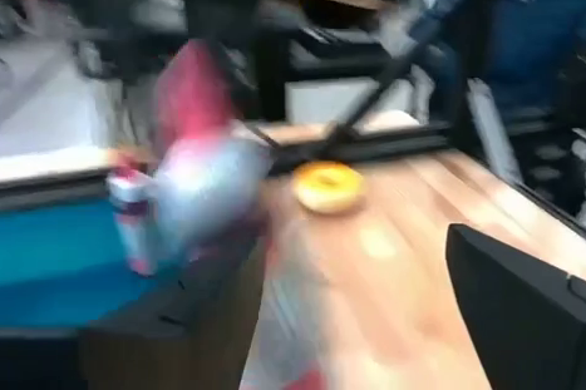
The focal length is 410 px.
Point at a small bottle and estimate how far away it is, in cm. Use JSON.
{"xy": [127, 181], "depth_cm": 34.6}
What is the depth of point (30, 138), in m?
2.632
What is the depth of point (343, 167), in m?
0.516
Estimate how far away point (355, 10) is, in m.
0.187
